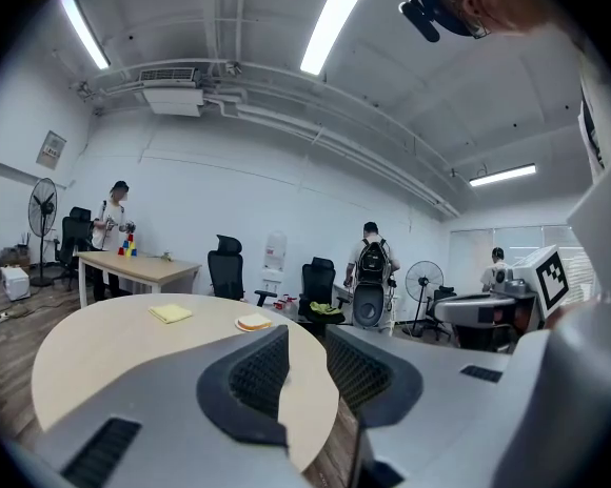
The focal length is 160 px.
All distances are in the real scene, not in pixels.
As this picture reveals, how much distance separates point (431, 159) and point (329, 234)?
2.770 meters

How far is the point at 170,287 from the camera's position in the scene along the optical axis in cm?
161.3

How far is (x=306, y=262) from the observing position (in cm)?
222.2

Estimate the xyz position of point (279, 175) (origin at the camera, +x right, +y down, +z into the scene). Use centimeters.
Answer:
(-37.4, -100.8, 219.7)

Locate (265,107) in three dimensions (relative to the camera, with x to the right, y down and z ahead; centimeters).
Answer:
(-59.7, -209.3, 196.7)

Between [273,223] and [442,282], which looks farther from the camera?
[442,282]

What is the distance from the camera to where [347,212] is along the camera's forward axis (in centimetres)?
247.3

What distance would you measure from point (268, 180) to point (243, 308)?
6.079 ft

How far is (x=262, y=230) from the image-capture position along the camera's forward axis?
2.082m

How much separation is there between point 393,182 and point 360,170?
81.8cm

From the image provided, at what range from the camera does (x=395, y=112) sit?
6.597 feet

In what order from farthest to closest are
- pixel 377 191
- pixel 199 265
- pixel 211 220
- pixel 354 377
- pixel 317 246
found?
1. pixel 377 191
2. pixel 317 246
3. pixel 211 220
4. pixel 199 265
5. pixel 354 377

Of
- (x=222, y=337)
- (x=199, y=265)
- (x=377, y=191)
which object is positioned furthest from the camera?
(x=377, y=191)

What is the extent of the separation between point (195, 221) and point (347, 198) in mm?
2265

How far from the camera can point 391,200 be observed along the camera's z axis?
2802 millimetres

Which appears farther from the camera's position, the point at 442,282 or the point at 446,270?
the point at 446,270

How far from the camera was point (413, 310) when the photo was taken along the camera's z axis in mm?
2909

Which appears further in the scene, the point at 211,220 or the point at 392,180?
the point at 392,180

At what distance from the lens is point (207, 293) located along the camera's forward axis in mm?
1811

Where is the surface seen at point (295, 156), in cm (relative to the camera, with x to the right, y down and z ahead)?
(-15.3, -136.6, 228.5)

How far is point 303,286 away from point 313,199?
1.275m

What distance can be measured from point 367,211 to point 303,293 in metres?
1.715

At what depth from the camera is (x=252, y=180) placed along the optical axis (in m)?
2.084
